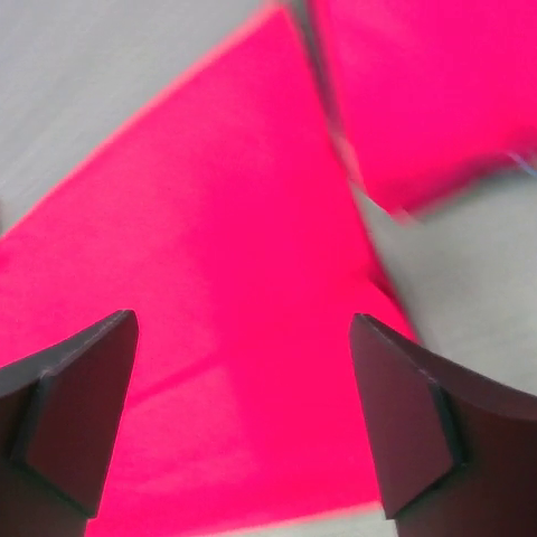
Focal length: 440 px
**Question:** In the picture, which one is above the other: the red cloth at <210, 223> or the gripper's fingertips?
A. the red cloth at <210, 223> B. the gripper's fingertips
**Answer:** A. the red cloth at <210, 223>

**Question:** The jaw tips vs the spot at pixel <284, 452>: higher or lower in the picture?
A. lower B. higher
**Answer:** B. higher

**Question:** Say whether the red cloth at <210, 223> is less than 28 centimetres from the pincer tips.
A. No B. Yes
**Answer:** B. Yes

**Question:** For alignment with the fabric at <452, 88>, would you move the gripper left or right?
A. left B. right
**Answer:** B. right

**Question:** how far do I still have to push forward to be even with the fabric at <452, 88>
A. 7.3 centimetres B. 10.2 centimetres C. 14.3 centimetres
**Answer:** A. 7.3 centimetres

